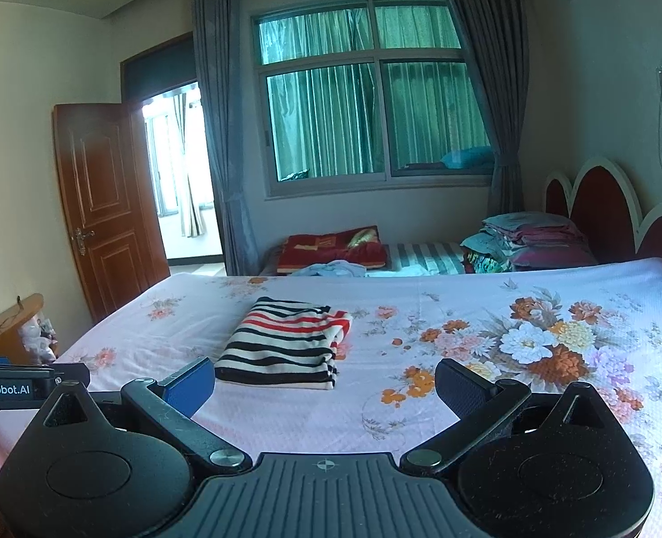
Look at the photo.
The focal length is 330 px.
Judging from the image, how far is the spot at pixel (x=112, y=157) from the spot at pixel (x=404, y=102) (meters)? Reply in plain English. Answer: The real-world distance between the spot at pixel (x=112, y=157) and the spot at pixel (x=404, y=102) is approximately 2.293 m.
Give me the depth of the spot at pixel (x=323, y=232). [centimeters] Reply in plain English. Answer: Relative to the camera, the spot at pixel (x=323, y=232) sits at a depth of 231.1 cm.
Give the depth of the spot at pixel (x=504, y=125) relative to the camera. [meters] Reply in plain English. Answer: The spot at pixel (x=504, y=125) lies at roughly 1.841 m from the camera.
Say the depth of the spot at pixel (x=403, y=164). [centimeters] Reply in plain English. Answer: The camera sees the spot at pixel (x=403, y=164) at a depth of 228.4 cm.
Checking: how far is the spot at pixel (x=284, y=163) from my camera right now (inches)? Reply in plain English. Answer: Relative to the camera, the spot at pixel (x=284, y=163) sits at a depth of 94.3 in.
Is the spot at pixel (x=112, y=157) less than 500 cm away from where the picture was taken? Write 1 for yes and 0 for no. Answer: 1
